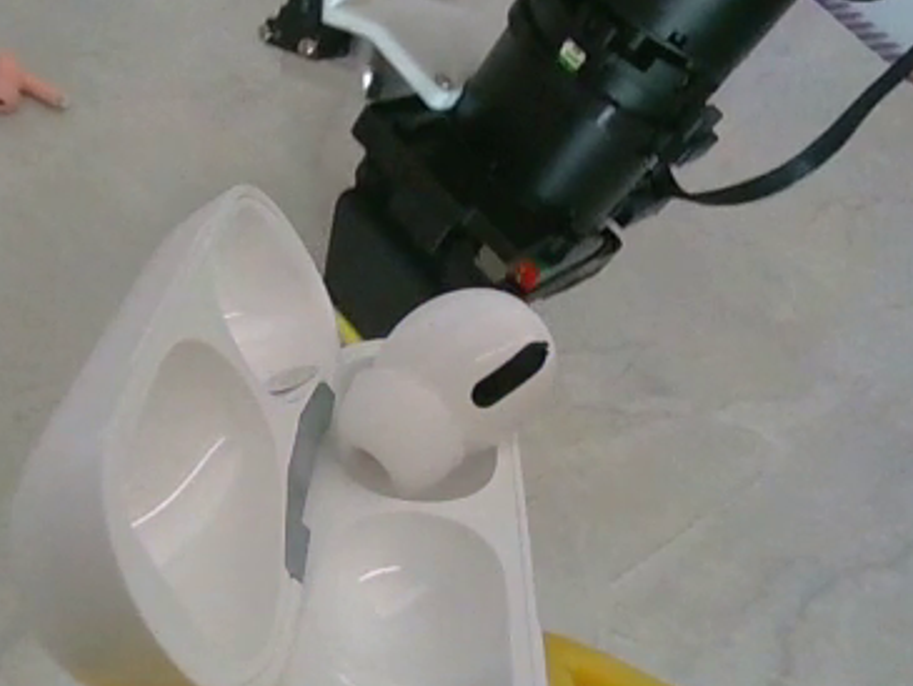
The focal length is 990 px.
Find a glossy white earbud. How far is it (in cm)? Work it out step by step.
Pixel: (446, 391)
Endpoints: (378, 463), (520, 301)
Size in pixels = sqrt((520 - 378)^2 + (463 - 301)^2) = 215 px
True size ≈ 2.0 cm
Depth = focal length * true size / size in pixels = 990 * 2.0 / 215 = 9.2 cm
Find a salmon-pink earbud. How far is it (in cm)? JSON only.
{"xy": [23, 86], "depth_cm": 37.2}
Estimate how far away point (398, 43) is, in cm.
29.4
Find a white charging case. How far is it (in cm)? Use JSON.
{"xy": [408, 647], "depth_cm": 7.5}
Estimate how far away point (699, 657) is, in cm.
32.6
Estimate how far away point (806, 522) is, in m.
0.382
